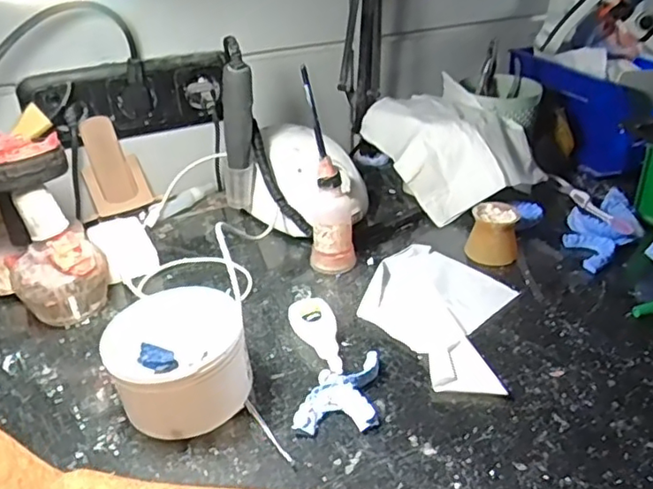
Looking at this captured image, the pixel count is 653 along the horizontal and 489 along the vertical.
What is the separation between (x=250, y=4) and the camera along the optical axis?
2.340 feet

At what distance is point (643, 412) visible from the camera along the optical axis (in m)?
0.416

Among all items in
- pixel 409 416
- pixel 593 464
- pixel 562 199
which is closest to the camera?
pixel 593 464

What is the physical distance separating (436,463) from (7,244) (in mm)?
418

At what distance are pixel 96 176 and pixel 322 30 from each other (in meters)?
0.306

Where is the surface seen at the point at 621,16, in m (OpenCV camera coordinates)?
(0.332, -0.257, 0.666)

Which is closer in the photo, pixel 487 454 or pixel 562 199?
pixel 487 454

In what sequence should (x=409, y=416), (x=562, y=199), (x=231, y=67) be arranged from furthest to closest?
(x=562, y=199) > (x=231, y=67) > (x=409, y=416)

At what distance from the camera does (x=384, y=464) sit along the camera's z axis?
39.1 centimetres

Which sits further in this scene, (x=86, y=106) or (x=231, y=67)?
(x=86, y=106)

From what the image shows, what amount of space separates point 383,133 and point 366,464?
0.404m

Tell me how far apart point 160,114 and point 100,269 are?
0.230 metres

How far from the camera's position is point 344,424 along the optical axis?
1.374 ft

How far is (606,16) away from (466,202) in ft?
0.942

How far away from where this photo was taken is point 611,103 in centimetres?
68.0

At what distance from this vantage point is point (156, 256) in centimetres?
58.4

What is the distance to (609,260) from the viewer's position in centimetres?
57.2

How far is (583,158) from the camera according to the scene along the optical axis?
73.6 cm

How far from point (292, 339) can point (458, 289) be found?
157mm

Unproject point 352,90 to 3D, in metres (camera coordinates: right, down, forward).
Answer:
(0.031, -0.182, 0.715)

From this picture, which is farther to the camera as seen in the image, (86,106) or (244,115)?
(86,106)

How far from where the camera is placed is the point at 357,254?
595 mm

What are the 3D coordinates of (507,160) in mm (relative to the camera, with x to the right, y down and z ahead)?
(191, -89, 628)
